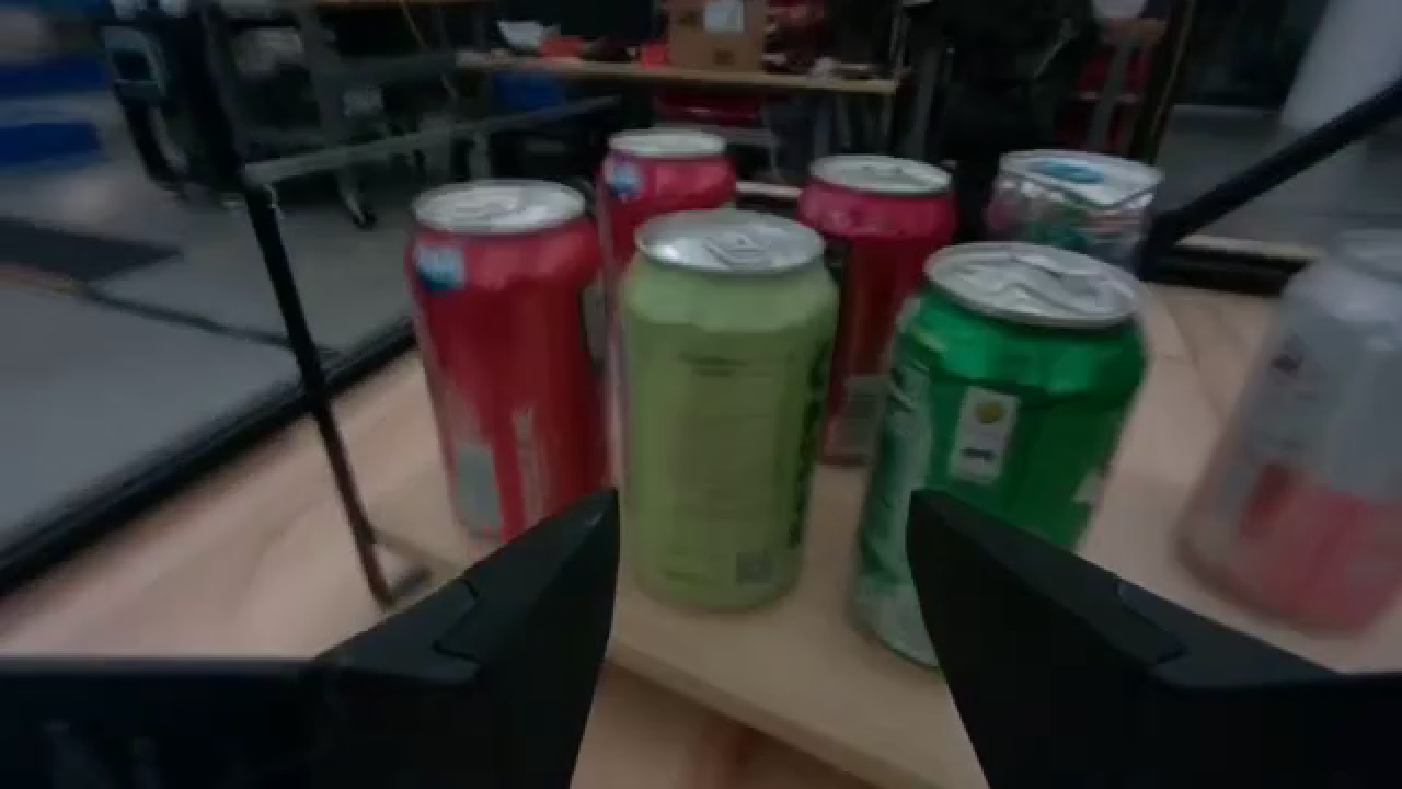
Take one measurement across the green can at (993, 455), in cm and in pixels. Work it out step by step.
Actual size ~ 5.8 cm
Edge pixels: (883, 414), (1099, 495)
Size in the image = sqrt((1099 - 883)**2 + (495 - 414)**2) = 231 px
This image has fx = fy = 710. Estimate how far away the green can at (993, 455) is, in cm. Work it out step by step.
Depth = focal length * actual size / size in the image = 710 * 5.8 / 231 = 17.8 cm
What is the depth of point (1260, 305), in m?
0.612
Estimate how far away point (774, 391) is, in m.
0.198
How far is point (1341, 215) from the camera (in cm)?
299.1
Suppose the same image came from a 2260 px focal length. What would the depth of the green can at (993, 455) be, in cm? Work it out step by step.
Depth = focal length * actual size / size in the image = 2260 * 5.8 / 231 = 56.7 cm
